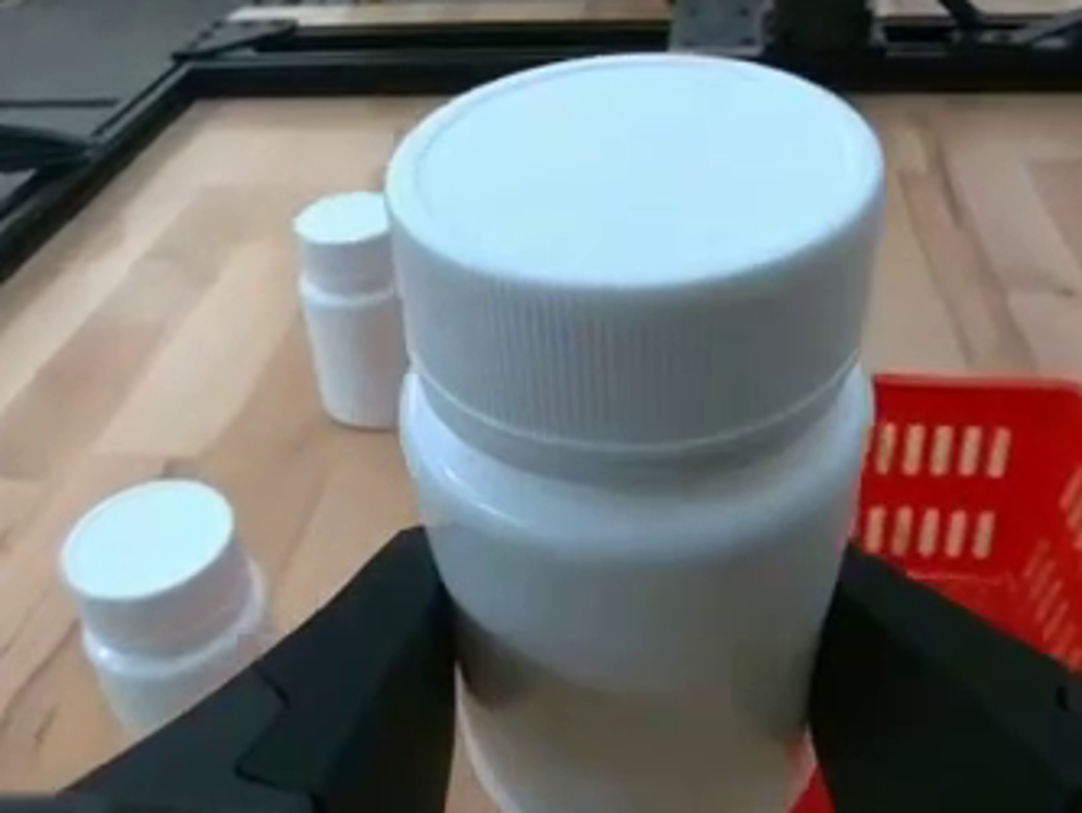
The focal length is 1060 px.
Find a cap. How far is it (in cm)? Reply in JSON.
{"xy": [635, 196], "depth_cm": 6.9}
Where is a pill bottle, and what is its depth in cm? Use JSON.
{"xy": [157, 570], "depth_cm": 20.8}
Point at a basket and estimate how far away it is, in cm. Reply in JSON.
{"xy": [1012, 512], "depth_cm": 27.2}
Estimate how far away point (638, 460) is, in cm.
7.0
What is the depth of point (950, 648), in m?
0.078
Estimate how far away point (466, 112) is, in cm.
8.1
